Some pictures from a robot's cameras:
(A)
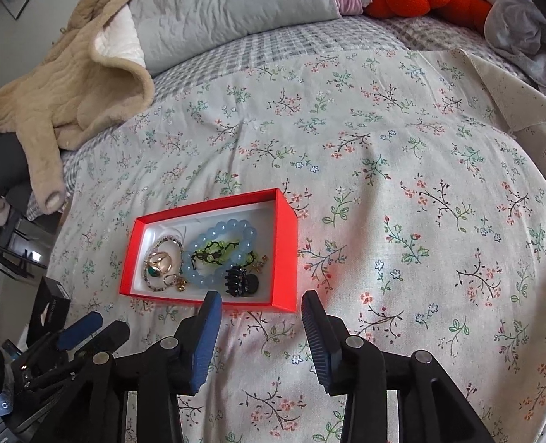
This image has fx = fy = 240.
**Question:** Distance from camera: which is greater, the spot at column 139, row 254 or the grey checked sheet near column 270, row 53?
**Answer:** The grey checked sheet near column 270, row 53

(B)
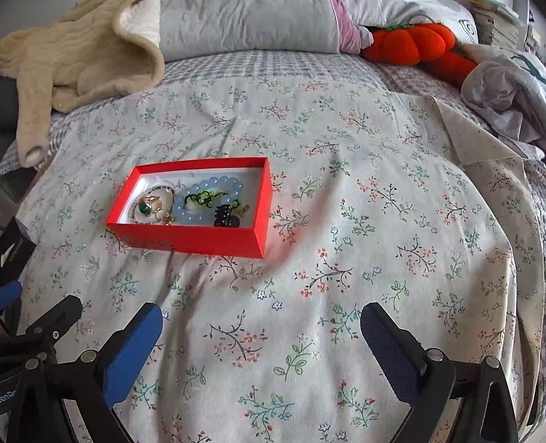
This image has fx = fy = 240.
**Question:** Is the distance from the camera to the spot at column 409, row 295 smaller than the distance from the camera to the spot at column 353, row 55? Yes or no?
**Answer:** Yes

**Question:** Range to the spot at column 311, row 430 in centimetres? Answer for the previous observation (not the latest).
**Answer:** Approx. 13.5 centimeters

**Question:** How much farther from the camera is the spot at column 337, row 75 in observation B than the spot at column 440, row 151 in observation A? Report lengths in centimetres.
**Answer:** 24.4 centimeters

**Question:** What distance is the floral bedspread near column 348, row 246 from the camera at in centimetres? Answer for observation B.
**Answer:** Approx. 25.2 centimeters

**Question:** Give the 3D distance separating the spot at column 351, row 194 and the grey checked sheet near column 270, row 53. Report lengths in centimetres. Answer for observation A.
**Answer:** Approx. 36.6 centimeters

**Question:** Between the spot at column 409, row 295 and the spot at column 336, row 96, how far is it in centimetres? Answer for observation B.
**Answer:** Approx. 38.9 centimeters

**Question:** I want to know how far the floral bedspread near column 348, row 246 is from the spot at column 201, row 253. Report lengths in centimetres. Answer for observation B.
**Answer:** Approx. 16.3 centimeters

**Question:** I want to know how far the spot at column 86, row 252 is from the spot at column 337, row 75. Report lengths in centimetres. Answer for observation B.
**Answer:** Approx. 59.6 centimeters

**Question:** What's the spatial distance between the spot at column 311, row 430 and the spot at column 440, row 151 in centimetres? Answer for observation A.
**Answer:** Approx. 30.7 centimeters

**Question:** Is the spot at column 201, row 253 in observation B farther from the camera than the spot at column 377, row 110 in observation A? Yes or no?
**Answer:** No

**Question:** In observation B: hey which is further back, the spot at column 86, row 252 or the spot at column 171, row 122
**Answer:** The spot at column 171, row 122

